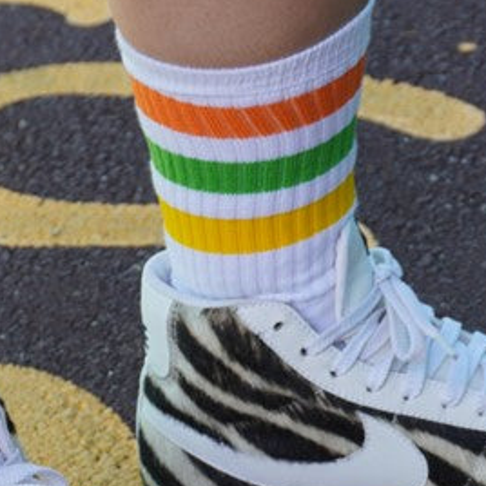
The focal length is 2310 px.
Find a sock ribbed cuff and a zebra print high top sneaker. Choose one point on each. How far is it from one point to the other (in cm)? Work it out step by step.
Sock ribbed cuff: at (256, 167), depth ≈ 100.6 cm
Zebra print high top sneaker: at (405, 432), depth ≈ 106.9 cm
Gap across the image ≈ 13.3 cm
Depth gap = 106.9 - 100.6 = 6.3 cm
Distance = √(gap across the image² + depth gap²) = √(13.3² + 6.3²) = 14.7 cm
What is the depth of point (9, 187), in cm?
140.1
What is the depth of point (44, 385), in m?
1.26
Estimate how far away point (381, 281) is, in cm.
107.0
